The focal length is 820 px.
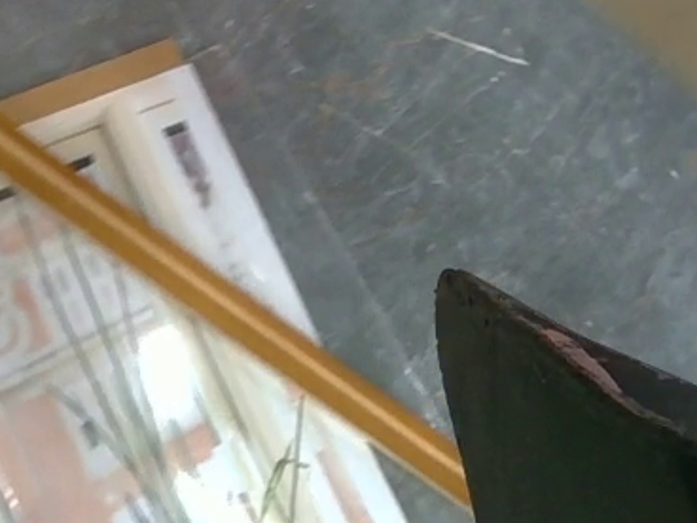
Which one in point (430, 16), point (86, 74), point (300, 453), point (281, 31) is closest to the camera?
point (86, 74)

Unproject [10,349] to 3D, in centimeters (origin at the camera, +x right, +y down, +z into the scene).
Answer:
(-14.9, 3.9, 34.6)

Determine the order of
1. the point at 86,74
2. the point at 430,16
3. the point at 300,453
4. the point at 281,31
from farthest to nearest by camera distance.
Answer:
the point at 430,16 → the point at 281,31 → the point at 300,453 → the point at 86,74

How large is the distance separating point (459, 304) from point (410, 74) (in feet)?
1.151

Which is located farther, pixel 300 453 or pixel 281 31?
pixel 281 31

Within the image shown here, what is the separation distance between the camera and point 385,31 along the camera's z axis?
46.9cm

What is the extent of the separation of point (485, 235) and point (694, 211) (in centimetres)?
15.9

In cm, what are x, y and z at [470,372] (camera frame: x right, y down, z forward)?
(1.8, 1.7, 13.6)

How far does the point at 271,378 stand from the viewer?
0.402m

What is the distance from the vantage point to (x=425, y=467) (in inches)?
17.06

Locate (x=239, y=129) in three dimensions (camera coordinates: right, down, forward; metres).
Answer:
(-0.057, -0.068, 0.417)

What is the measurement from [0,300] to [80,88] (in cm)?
10.9

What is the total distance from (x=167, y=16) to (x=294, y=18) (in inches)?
2.86

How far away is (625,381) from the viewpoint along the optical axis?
0.333ft

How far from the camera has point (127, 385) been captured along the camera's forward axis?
0.369 metres

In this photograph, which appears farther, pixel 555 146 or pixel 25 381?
pixel 555 146

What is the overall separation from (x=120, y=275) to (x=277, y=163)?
0.340 feet

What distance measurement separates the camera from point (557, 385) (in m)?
0.104

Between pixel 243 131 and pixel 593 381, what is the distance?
0.337m

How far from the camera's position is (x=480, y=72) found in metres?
0.495

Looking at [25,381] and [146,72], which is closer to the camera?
[25,381]

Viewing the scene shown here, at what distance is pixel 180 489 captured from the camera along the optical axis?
0.374m

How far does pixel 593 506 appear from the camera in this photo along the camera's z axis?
9.7cm
